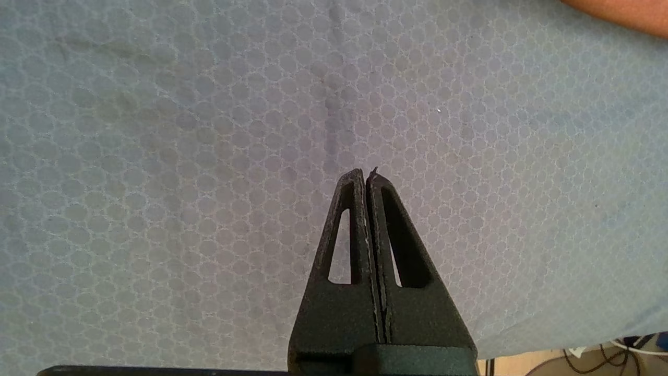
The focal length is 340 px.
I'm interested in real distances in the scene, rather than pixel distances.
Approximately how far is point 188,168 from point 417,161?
12.2 centimetres

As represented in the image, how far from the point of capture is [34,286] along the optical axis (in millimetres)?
151

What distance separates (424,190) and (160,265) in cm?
14.6

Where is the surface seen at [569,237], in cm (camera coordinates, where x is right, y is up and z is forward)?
(16.7, -3.0, 23.6)

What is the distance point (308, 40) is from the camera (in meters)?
0.159

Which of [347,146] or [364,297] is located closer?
[364,297]

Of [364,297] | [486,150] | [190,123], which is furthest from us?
[486,150]

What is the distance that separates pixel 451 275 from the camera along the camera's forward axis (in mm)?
220

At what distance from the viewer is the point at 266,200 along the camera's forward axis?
171 millimetres

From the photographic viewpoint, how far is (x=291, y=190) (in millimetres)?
174

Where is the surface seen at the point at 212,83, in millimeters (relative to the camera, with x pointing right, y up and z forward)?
(-54, 50, 151)

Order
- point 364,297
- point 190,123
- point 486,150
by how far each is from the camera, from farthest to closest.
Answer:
1. point 486,150
2. point 190,123
3. point 364,297

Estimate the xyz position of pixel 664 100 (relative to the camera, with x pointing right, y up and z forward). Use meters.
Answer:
(0.225, 0.064, 0.226)

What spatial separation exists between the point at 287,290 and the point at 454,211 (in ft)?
0.365

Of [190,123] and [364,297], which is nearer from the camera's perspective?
[364,297]

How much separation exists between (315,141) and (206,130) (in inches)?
2.07

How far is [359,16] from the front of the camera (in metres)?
0.163

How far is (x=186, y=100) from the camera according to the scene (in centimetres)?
14.8

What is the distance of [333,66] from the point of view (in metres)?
0.167

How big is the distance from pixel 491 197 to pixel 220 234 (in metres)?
0.167

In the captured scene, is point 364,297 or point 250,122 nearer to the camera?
point 364,297

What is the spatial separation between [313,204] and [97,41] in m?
0.119

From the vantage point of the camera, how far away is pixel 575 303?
25.6 cm
